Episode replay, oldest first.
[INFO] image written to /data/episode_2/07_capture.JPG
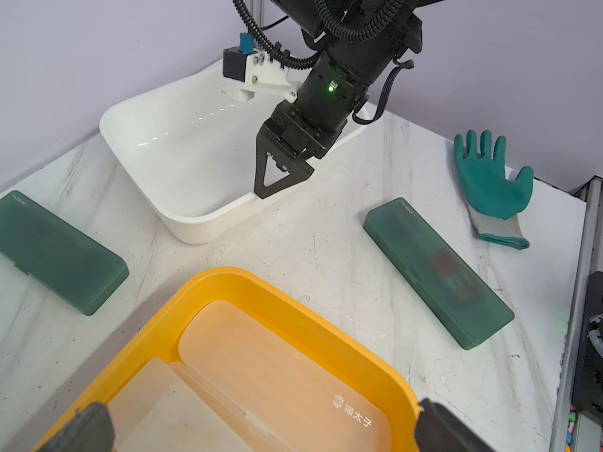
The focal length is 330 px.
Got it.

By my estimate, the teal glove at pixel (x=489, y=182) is 556 mm from the camera.
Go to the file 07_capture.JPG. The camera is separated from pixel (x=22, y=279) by 362 mm.
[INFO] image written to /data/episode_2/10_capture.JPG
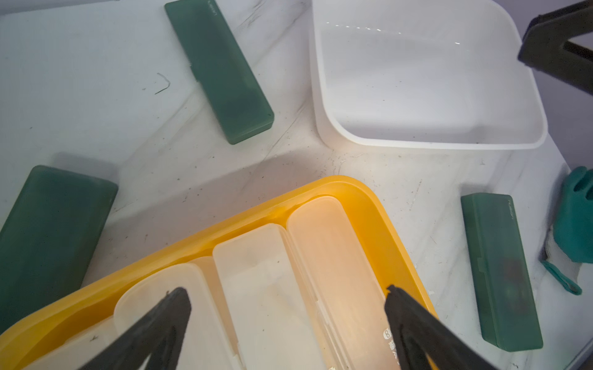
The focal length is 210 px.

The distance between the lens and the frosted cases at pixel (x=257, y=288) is 199 mm.
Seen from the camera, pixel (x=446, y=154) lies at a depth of 350 mm.
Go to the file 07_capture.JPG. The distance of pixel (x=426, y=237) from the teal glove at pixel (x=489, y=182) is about 184 mm.
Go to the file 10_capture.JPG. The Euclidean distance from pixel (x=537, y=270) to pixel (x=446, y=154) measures 225 mm.
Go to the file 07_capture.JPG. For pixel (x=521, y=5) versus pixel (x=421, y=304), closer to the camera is pixel (x=421, y=304).
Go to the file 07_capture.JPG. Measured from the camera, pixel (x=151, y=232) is 428 mm away.
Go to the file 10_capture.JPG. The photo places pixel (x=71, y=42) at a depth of 268 mm.
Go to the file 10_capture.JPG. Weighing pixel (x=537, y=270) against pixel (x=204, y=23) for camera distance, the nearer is pixel (x=204, y=23).
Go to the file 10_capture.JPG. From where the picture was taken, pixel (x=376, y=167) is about 319 mm away.
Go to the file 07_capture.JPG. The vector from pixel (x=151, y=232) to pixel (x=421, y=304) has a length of 362 mm.
